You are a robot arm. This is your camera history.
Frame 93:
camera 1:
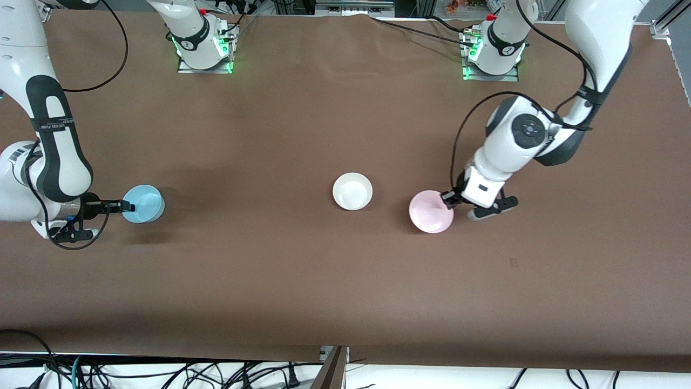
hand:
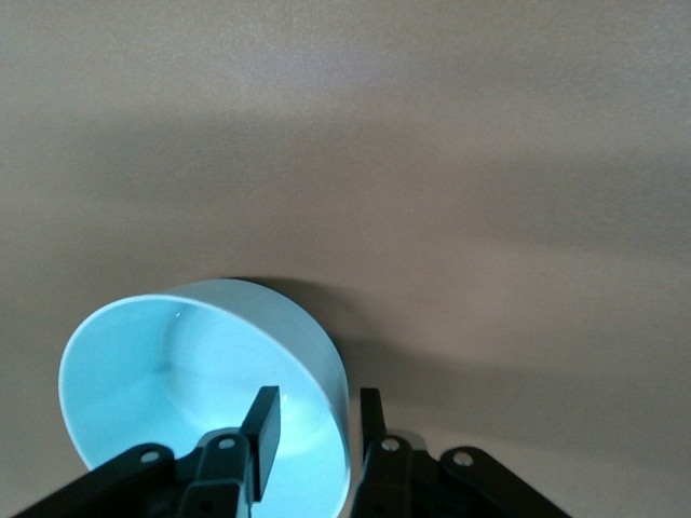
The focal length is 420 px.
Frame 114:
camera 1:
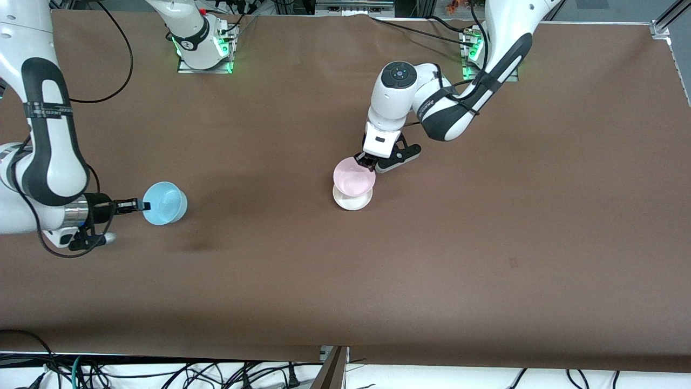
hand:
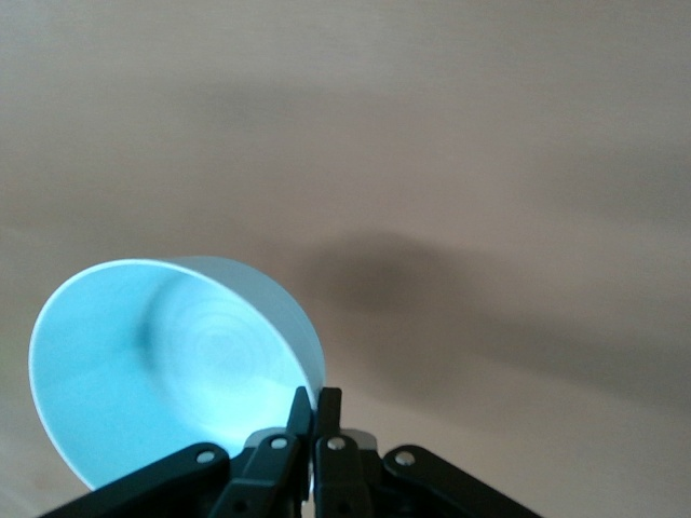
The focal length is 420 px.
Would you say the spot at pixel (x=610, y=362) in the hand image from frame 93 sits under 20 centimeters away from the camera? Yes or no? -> Yes.
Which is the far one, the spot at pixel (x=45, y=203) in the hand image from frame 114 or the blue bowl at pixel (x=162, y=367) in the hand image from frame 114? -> The spot at pixel (x=45, y=203) in the hand image from frame 114.
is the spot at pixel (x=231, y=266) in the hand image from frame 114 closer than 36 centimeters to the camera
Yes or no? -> Yes.
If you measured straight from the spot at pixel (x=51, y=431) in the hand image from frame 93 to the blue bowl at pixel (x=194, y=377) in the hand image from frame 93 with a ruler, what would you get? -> 11.6 centimeters.
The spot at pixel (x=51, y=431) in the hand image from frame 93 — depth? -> 24.2 centimeters.
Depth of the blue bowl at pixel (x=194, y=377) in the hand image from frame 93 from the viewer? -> 20.1 centimeters.
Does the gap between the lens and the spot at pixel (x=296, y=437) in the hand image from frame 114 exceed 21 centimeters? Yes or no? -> No.
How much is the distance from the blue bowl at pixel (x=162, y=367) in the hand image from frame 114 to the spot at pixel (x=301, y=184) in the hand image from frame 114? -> 12.7 centimeters.
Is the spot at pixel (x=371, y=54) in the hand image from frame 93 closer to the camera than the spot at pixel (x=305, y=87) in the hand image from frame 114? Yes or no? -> Yes.
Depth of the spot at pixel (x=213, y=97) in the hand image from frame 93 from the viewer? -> 15.7 centimeters.
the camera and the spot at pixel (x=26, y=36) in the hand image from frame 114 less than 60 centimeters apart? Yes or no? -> Yes.
